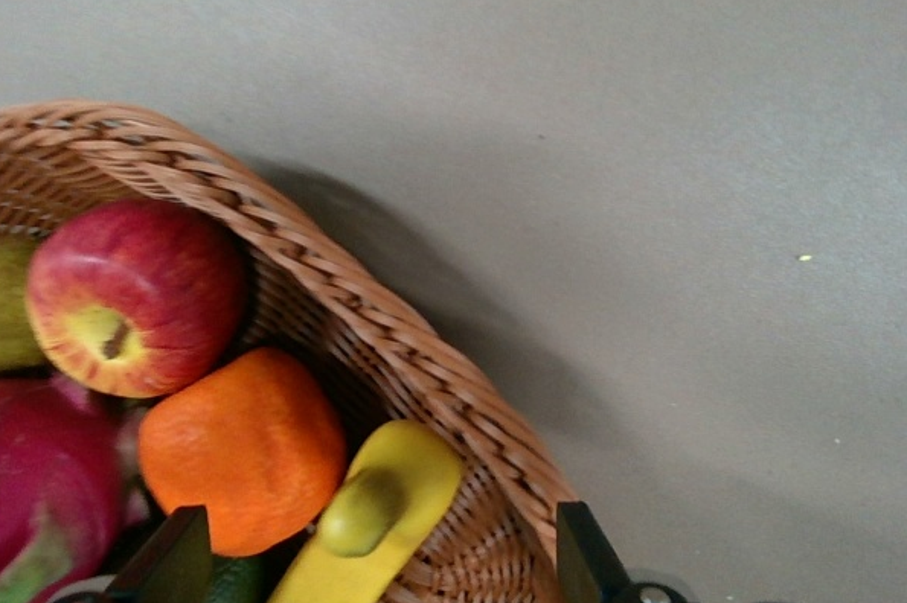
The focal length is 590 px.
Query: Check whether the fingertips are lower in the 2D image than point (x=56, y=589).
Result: No.
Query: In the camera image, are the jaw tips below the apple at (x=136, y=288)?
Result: Yes.
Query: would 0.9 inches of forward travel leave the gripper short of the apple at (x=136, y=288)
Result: Yes.
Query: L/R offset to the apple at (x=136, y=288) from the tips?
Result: Left by 8.5 centimetres.
